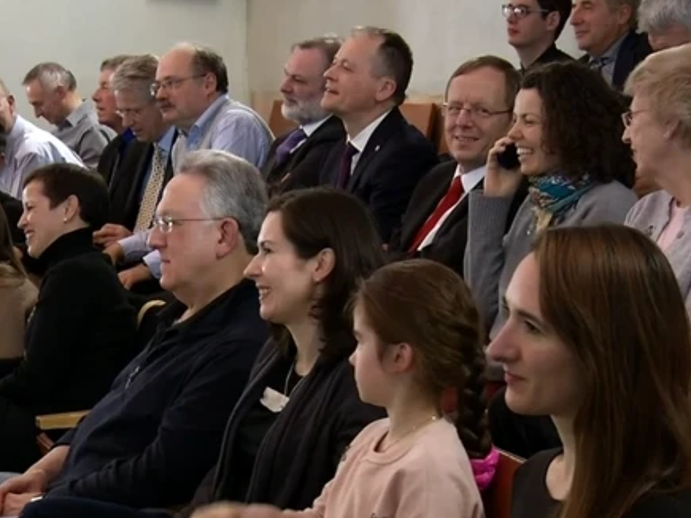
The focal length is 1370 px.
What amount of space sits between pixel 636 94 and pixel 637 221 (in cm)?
29

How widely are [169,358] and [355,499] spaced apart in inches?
41.5

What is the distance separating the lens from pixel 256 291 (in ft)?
9.73

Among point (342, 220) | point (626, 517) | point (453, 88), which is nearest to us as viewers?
point (626, 517)

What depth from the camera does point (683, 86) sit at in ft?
9.52

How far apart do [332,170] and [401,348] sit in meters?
2.52

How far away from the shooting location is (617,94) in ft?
10.7

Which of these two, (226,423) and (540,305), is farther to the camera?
(226,423)

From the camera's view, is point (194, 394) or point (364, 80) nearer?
point (194, 394)

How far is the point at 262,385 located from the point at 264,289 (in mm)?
195

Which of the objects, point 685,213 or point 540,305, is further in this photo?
point 685,213

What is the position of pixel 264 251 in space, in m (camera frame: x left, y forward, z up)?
(0.15, 2.60, 0.01)

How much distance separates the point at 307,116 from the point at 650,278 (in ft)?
11.3

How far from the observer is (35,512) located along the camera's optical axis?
8.14 feet

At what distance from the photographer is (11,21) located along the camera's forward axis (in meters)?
7.76

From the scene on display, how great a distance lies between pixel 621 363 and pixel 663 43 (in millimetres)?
2297

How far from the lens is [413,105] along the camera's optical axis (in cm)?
534

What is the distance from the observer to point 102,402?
3.16 m

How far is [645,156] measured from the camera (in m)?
2.94

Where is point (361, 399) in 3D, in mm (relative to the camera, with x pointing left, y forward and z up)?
(-25, 2199, -225)

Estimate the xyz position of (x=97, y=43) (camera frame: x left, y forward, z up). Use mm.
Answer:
(1437, 7903, 1249)

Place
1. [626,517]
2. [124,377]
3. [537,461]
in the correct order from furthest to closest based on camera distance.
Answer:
[124,377]
[537,461]
[626,517]

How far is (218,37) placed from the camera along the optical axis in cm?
804
